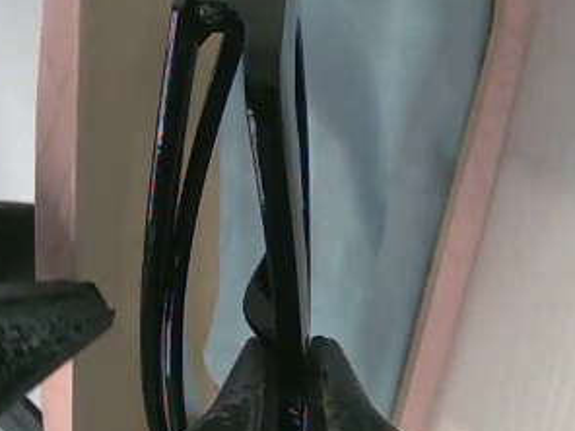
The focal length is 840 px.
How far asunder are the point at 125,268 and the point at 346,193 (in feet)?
0.203

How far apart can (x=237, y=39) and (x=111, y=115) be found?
5.7 cm

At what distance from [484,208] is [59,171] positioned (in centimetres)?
9.2

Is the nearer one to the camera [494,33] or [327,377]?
[327,377]

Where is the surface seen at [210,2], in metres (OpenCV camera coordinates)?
(-0.010, -0.027, 0.109)

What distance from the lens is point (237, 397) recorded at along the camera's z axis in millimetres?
110

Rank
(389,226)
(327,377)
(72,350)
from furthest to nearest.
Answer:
(389,226) > (72,350) > (327,377)

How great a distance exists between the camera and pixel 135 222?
17.4 cm

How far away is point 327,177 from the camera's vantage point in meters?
0.212

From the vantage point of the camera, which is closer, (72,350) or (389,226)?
(72,350)

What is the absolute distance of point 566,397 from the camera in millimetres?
179

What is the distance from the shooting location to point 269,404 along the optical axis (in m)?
0.110

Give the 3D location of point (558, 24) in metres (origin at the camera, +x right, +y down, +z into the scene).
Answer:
(0.053, -0.037, 0.164)

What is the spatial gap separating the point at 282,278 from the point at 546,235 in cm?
8.0

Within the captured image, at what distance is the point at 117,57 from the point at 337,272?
3.39 inches

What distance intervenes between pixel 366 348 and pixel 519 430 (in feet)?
0.138

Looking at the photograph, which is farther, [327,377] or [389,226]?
[389,226]

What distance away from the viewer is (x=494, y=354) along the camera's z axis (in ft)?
0.628

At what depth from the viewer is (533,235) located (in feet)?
0.582

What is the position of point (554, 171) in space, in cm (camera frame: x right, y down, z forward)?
(5.5, -0.9, 17.1)

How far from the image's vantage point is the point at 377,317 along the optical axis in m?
0.206

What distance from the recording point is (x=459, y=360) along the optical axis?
20.0 centimetres

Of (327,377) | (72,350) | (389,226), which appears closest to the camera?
(327,377)
